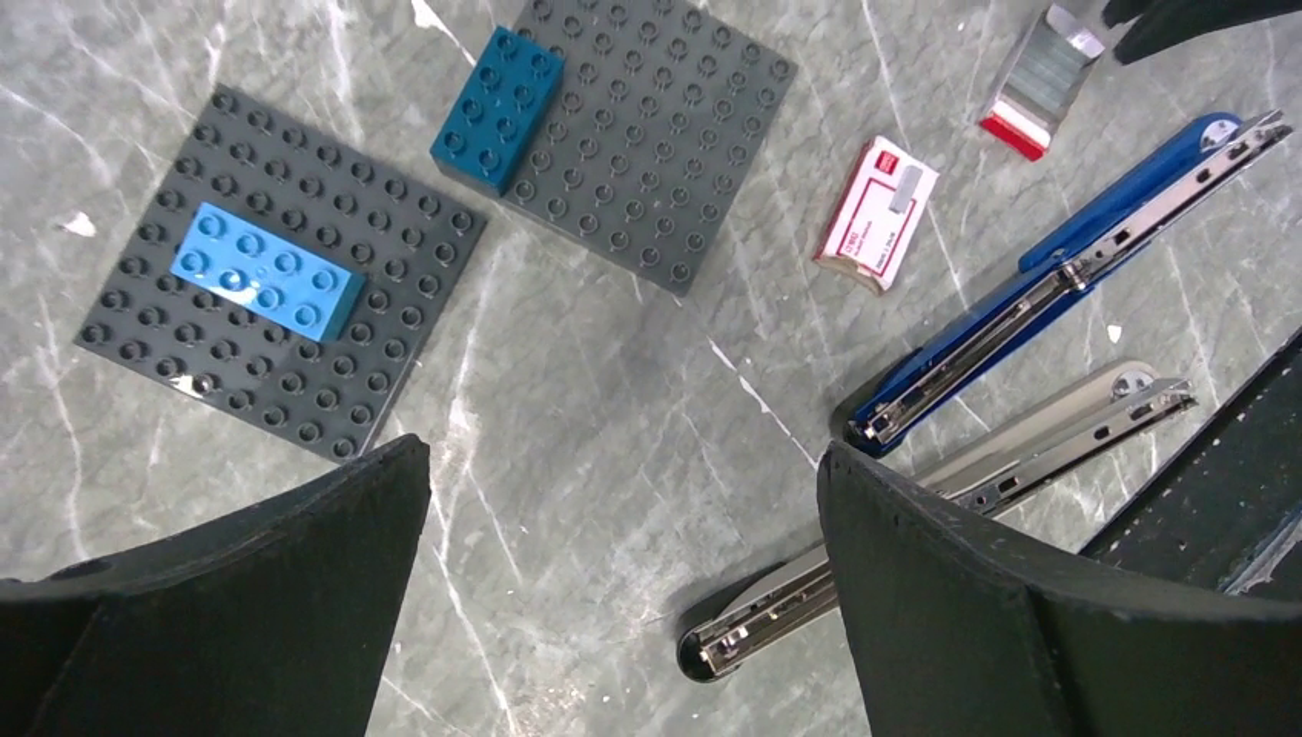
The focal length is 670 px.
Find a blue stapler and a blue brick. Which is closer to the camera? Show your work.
Blue stapler: at (1213, 149), depth ≈ 33.0 cm
Blue brick: at (241, 261), depth ≈ 26.5 cm
Depths: 26.5 < 33.0
Closer to the camera: blue brick
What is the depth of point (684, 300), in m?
0.321
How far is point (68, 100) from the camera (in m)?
0.287
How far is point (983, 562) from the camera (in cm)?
8.1
